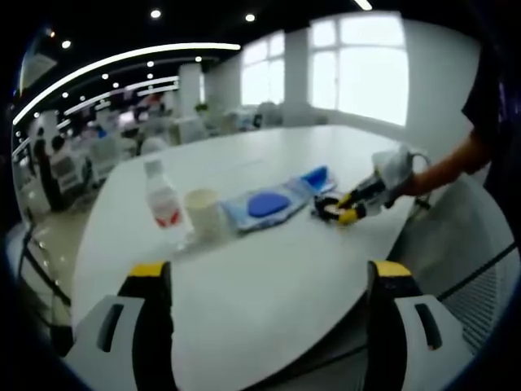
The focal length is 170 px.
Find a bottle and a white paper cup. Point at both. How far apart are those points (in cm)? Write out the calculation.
Bottle: at (164, 201), depth ≈ 23.8 cm
White paper cup: at (201, 201), depth ≈ 30.7 cm
Offset across the image ≈ 4.0 cm
Depth offset = 30.7 − 23.8 = 6.9 cm
Straight-line distance = √(offset across the image² + depth offset²) = √(4.0² + 6.9²) = 8.0 cm
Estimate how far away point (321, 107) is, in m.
2.523
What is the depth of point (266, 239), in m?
0.327
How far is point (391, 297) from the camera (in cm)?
5.3
